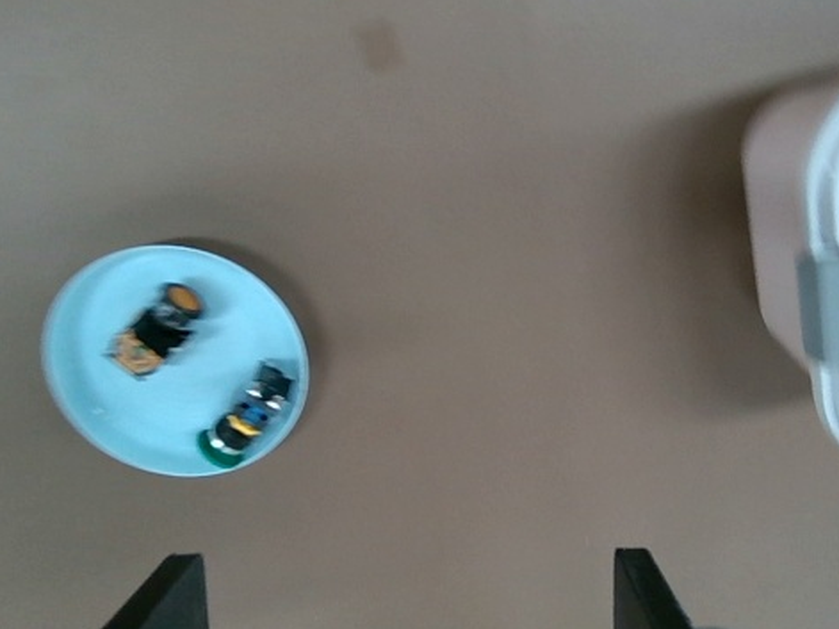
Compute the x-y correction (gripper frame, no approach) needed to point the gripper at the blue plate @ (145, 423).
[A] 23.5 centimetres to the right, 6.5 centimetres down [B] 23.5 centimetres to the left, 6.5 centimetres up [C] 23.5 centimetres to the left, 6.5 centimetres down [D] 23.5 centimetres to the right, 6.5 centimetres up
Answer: C
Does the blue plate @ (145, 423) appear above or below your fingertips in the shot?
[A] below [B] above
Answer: B
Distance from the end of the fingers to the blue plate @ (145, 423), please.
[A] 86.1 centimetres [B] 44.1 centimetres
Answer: B
